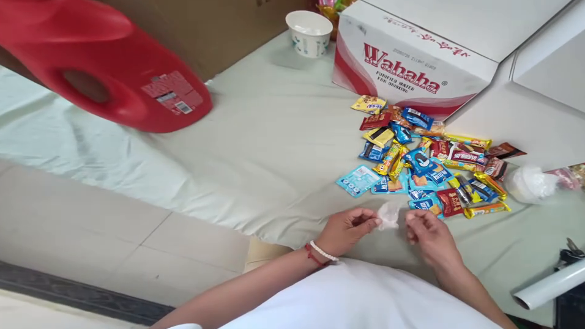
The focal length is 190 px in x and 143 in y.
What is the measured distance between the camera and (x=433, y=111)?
431 mm

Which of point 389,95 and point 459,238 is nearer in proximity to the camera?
point 459,238

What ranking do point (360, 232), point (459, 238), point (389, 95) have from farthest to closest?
point (389, 95)
point (459, 238)
point (360, 232)

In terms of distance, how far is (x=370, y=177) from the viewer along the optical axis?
413 mm

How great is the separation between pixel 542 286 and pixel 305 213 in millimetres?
552

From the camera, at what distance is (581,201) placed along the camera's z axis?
308mm

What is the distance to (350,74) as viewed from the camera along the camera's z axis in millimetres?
497

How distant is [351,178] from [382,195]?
8.6 cm

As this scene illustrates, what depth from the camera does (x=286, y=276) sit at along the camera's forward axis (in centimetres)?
27.7

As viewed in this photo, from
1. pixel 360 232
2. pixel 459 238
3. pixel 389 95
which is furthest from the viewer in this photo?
pixel 389 95

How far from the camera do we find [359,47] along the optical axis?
16.62 inches

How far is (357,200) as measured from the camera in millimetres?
385

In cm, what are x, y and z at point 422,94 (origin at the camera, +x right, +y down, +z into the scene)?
(30.1, -22.2, 41.1)

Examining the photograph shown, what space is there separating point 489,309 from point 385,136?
1.527ft

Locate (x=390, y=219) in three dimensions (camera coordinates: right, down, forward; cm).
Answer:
(16.9, 12.9, 30.0)

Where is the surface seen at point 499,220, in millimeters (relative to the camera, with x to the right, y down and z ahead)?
(483, 175, 315)

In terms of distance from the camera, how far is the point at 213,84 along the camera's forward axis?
58.1 centimetres

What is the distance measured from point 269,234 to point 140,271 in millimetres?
775

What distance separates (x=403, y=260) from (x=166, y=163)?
0.54m

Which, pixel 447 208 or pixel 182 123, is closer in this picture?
pixel 447 208

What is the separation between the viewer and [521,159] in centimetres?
33.8

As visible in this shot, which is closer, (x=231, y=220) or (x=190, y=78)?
(x=231, y=220)

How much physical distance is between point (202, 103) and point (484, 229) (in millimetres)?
722
